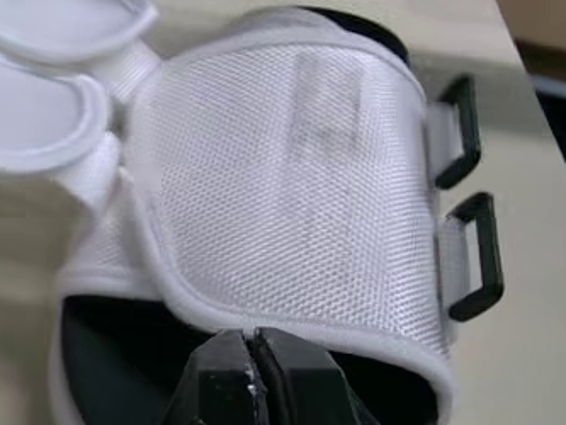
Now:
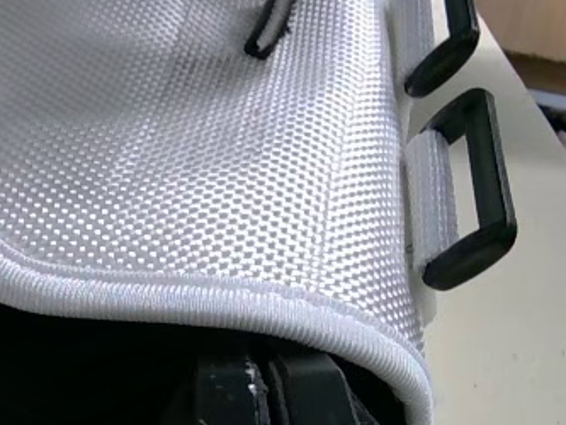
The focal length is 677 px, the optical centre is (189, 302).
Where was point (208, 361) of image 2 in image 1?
on the gripper
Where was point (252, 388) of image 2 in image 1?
on the gripper
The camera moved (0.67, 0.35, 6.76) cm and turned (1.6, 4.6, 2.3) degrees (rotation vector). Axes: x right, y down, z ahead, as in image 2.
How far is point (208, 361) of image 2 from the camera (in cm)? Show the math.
Match in image 1: it moves with the camera, so can't triangulate
Depth ≈ 7.4 cm
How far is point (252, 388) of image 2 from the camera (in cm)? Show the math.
Match in image 1: it moves with the camera, so can't triangulate
Depth ≈ 7.2 cm
